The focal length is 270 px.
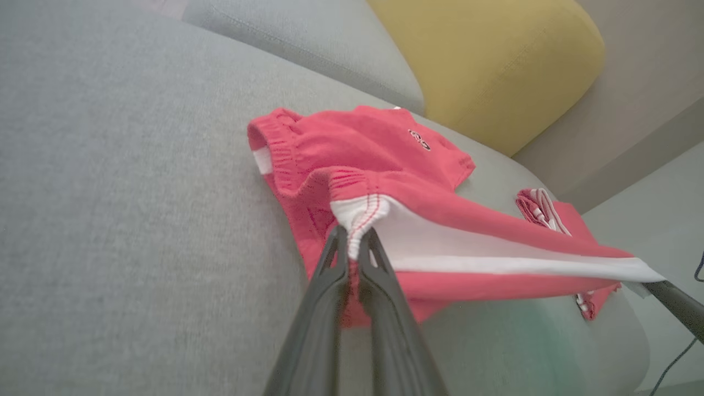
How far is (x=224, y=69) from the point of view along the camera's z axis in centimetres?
27.3

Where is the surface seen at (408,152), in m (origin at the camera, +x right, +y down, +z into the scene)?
(0.062, -0.063, 0.294)

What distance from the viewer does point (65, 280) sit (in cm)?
12.2

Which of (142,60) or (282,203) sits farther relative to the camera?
(142,60)

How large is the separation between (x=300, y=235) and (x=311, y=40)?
49.7cm

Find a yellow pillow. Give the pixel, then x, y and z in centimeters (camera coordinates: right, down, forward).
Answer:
(489, 61), at (31.7, -34.4, 60.9)

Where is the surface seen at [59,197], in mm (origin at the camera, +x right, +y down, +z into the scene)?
(-159, -7, 138)

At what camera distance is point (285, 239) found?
19.0 centimetres

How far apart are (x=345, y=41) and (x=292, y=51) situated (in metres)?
0.14

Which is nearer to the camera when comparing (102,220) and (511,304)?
(102,220)

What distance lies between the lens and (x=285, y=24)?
1.653 ft

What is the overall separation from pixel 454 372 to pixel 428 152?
0.22 m

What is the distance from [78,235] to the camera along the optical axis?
133 millimetres

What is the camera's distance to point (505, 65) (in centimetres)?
58.9

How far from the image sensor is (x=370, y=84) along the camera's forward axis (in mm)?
596

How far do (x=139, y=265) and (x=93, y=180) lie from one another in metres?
0.06

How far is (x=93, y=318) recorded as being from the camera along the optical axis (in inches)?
4.74

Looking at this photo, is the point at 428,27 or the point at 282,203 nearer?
the point at 282,203
